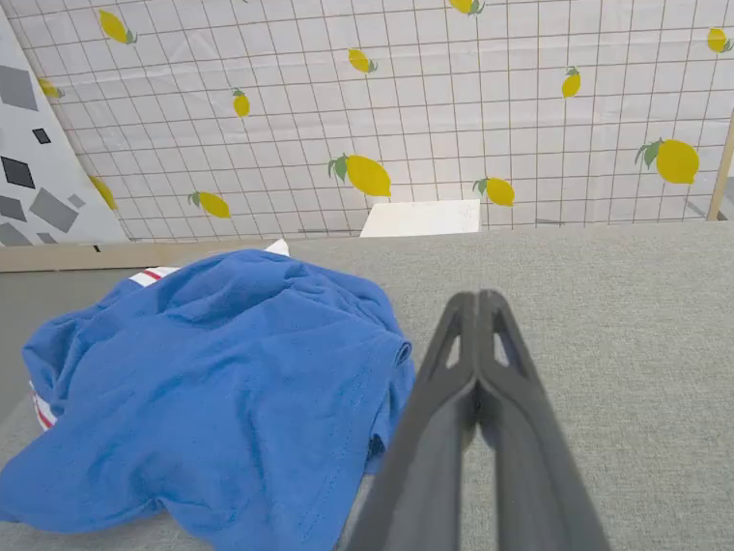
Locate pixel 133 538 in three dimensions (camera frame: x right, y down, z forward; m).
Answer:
(-0.113, 0.129, 0.250)

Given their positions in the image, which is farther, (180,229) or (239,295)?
(180,229)

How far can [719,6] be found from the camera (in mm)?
634

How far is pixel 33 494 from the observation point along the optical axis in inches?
9.43

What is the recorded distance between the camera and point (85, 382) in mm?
298

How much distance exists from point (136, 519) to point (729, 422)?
306mm

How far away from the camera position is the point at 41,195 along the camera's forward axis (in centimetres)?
115.8

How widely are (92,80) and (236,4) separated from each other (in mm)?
332

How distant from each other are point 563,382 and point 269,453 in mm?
160

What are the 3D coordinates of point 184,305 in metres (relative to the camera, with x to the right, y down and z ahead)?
(-0.122, 0.020, 0.349)

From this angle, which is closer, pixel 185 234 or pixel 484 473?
pixel 484 473

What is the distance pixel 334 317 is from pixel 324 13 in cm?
68.0

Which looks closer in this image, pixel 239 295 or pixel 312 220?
pixel 239 295

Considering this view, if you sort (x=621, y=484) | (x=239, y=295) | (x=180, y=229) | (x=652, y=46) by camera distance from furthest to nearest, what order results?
(x=180, y=229) > (x=652, y=46) > (x=239, y=295) > (x=621, y=484)

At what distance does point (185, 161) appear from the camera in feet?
3.351

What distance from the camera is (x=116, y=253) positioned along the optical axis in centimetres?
122.6

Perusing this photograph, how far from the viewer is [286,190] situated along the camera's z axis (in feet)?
3.329

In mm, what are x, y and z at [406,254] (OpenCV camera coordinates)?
(35, -19, 417)

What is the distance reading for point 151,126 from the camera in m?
0.988

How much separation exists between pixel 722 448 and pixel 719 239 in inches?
8.71

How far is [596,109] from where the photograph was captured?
0.771m

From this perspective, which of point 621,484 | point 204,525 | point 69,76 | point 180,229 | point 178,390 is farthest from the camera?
point 180,229

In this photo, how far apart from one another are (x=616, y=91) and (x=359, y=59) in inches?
17.61
